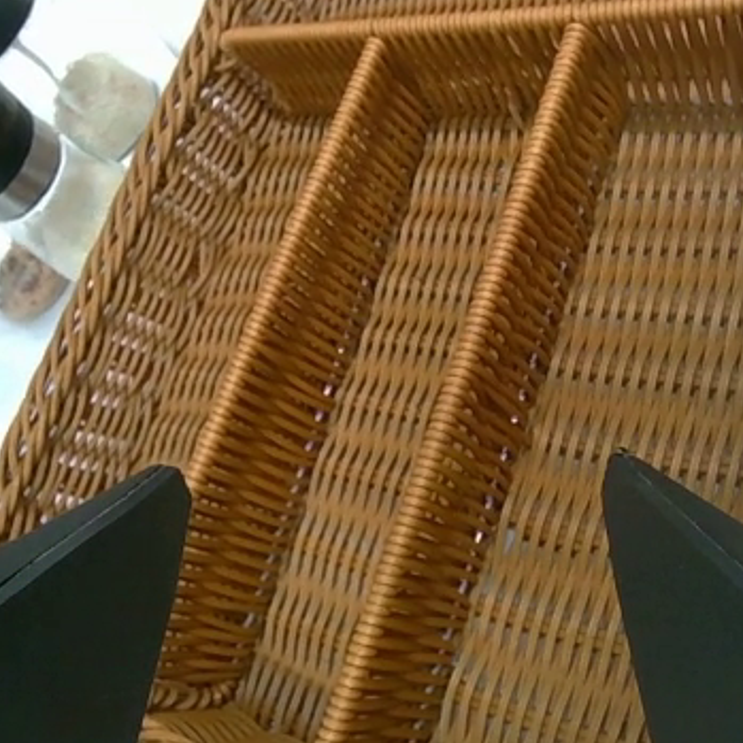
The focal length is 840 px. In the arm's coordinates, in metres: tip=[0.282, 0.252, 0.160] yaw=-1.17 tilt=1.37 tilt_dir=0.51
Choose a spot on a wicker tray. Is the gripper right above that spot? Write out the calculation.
Wicker tray: at (552, 81)
Spot straight below the gripper: (611, 604)
Offset right in the picture: about 0.017 m, ignoring height (the point only appears left of the landing spot because of the viewpoint)
Offset up in the picture: about 0.153 m
Picture right, in the arm's axes = (cos(yaw), sin(yaw)) = (cos(-1.17), sin(-1.17)) = (0.390, -0.921)
Picture up, in the arm's axes = (-sin(yaw), cos(yaw)) = (0.921, 0.390)
Move = offset right * picture right + offset up * picture up = 0.017 * (0.390, -0.921) + 0.153 * (0.921, 0.390) = (0.148, 0.044) m
New position = tip + move = (0.282, 0.252) + (0.148, 0.044) = (0.430, 0.296) m
Length of the move = sqrt(0.148^2 + 0.044^2) = 0.154 m
Lined up (within 0.02 m)? 0.154 >= 0.02, so no
